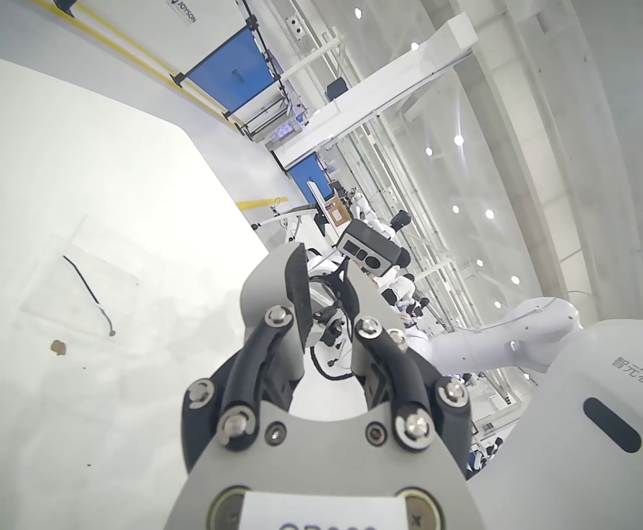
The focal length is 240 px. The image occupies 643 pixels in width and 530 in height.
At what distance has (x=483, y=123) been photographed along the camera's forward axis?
3632mm

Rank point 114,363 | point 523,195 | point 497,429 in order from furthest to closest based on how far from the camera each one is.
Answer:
1. point 497,429
2. point 523,195
3. point 114,363

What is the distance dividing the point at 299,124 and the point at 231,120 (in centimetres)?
130.0

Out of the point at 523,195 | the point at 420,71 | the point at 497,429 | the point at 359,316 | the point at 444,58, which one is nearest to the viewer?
the point at 359,316

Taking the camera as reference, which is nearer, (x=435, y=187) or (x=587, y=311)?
(x=587, y=311)

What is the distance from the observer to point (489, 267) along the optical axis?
5450 mm

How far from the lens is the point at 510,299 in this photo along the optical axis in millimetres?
5326

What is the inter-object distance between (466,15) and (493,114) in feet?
4.418

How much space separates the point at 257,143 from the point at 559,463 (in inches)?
224.14

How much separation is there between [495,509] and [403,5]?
5.458 m

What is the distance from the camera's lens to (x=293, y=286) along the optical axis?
0.107 meters

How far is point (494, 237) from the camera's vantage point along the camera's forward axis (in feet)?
15.965

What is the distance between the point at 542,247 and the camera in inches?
152.31

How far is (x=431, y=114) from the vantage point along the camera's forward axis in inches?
176.87

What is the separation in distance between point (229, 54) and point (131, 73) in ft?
4.412

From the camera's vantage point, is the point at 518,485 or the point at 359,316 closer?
the point at 359,316

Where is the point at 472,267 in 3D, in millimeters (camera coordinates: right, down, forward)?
(3511, 66, 5753)

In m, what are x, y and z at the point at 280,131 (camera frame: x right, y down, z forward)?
(-0.959, -2.718, 4.817)

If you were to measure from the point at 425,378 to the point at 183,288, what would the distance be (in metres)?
0.374

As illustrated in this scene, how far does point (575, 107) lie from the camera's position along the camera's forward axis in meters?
2.360

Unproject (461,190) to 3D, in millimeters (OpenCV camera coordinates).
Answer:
(2802, -1563, 4958)

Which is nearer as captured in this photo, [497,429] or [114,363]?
[114,363]

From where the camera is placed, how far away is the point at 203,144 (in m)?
2.546
